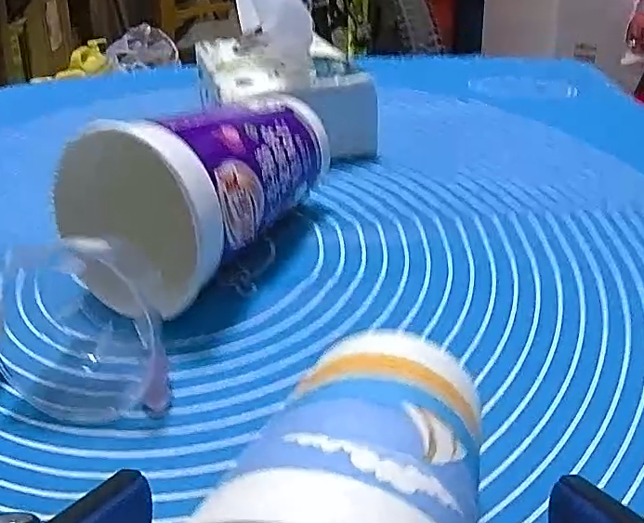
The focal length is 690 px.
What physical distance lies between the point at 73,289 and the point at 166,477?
0.124 metres

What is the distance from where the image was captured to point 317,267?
30.8 centimetres

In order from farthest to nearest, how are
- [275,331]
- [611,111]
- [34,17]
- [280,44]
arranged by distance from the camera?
1. [34,17]
2. [611,111]
3. [280,44]
4. [275,331]

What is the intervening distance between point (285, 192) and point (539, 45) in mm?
1365

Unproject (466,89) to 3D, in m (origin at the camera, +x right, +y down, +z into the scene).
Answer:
(0.112, -0.136, 0.528)

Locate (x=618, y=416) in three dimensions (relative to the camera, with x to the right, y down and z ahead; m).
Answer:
(0.102, 0.052, 0.220)

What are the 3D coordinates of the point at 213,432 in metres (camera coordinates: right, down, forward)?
(-0.036, 0.056, 0.223)

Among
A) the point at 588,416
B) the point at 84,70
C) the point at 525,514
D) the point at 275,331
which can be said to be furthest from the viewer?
the point at 84,70

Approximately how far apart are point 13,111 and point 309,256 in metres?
0.361

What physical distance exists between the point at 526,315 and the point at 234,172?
12.9 centimetres

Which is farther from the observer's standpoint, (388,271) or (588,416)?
(388,271)

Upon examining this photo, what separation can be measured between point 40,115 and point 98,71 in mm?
1247

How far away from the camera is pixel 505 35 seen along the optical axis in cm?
173.2

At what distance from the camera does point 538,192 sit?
0.370 m

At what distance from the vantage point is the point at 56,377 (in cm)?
24.8

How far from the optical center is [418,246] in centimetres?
32.0

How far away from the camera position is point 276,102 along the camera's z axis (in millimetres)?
336

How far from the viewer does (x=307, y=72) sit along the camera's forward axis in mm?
383

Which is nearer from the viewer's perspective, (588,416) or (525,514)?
(525,514)

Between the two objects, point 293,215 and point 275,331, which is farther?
point 293,215

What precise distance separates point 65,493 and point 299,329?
0.111 m

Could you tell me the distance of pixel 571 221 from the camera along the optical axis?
338mm

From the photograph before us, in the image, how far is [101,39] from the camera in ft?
5.767
